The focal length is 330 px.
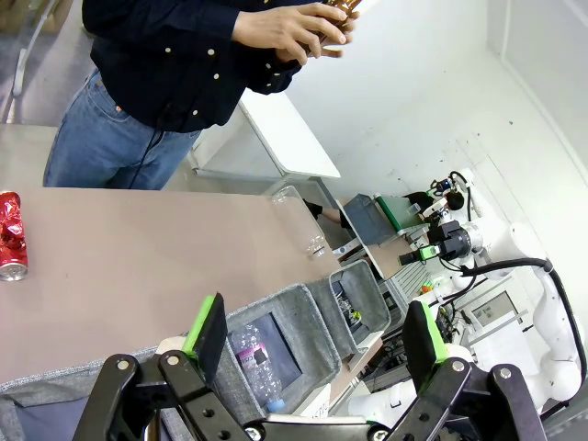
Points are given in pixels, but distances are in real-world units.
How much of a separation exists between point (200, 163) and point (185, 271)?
6.256 feet

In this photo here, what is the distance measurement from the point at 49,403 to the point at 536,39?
3.401 m

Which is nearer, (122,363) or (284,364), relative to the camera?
(122,363)

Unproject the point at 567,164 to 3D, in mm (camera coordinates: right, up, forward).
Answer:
(2577, 570, 2348)

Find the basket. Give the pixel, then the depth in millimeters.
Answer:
[372, 286], 1025 millimeters

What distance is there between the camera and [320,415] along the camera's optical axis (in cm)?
57.4

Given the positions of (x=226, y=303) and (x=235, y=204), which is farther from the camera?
(x=235, y=204)

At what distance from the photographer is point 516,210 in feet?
8.737

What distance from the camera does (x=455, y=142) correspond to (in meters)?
2.989

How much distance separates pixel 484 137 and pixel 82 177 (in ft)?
10.766

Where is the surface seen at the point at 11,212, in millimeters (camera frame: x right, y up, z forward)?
(-410, 18, 359)

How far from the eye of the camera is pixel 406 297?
6.095ft

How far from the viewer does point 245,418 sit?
466mm

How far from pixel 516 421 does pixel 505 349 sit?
202.4cm

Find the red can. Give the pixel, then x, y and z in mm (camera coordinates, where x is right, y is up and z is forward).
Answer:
[10, 235], at (-398, -14, 347)

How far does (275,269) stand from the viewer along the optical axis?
2.813 ft

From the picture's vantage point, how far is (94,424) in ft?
0.213

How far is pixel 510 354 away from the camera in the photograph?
1.550 m

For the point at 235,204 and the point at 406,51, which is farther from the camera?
the point at 406,51
